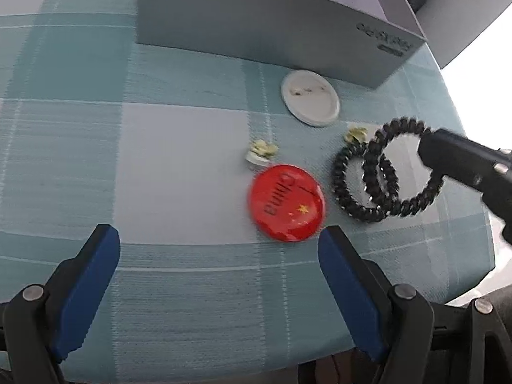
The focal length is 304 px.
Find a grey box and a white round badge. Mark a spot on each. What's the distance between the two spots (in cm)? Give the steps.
Grey box: at (266, 24), depth ≈ 16.1 cm
White round badge: at (311, 97), depth ≈ 18.7 cm
Gap across the image ≈ 4.9 cm
Depth gap = 18.7 − 16.1 = 2.6 cm
Straight-line distance = √(gap across the image² + depth gap²) = √(4.9² + 2.6²) = 5.5 cm
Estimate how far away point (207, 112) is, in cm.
16.8
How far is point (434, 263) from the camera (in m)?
0.160
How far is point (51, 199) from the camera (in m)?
0.130
